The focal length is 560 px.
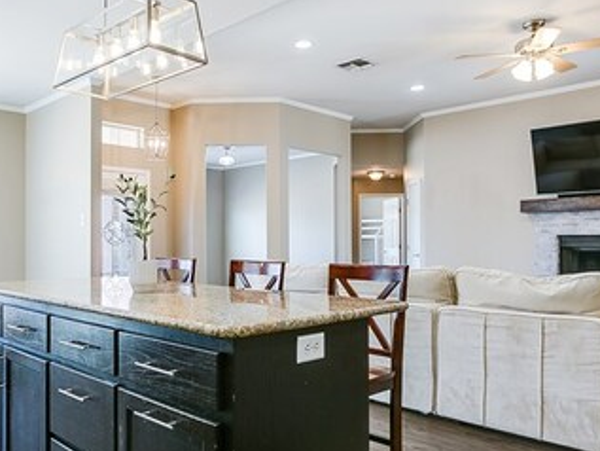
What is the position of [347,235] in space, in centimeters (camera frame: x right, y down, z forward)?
(62, 15, 789)

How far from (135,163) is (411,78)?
10.7 feet

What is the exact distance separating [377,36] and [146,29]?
3.08 metres

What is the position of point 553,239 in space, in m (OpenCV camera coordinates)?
(2.94, 0.17, 7.01)

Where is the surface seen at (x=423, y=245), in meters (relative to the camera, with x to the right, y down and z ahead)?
(1.70, 0.29, 8.20)

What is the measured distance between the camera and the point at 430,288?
12.3 feet

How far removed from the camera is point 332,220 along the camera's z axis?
315 inches

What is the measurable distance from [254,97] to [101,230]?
8.12ft

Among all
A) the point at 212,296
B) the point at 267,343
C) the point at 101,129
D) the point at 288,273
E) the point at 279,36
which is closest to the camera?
the point at 267,343

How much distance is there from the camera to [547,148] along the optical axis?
6.94m

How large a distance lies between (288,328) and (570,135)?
618 cm

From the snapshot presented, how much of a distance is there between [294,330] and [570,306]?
2.17 meters

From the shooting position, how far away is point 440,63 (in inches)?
229

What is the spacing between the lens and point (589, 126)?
670 cm

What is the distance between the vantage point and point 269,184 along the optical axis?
6706mm

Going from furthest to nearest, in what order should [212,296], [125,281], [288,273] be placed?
[288,273], [125,281], [212,296]

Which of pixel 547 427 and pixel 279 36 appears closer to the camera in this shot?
pixel 547 427

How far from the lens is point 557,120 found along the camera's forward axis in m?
7.09

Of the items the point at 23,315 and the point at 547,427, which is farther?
the point at 547,427

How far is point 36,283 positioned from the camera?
2.90 m

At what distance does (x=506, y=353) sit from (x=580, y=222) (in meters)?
4.08

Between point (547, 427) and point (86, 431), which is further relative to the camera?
point (547, 427)

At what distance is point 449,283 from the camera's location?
376 cm
